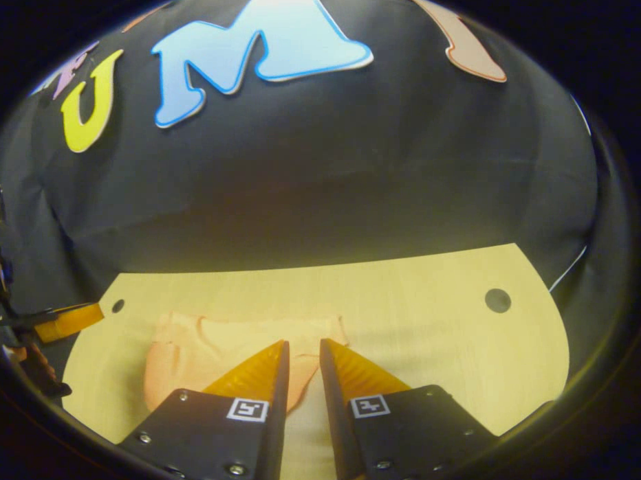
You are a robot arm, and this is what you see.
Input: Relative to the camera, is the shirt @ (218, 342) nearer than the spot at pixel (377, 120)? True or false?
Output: False
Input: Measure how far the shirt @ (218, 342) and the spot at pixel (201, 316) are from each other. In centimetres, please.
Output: 8.1 cm
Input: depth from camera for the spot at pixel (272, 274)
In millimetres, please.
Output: 428 mm
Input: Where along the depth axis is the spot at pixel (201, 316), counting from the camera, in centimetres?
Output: 34.7 cm
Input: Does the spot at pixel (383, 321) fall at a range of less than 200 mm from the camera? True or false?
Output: False
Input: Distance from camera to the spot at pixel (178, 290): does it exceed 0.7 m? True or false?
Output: False
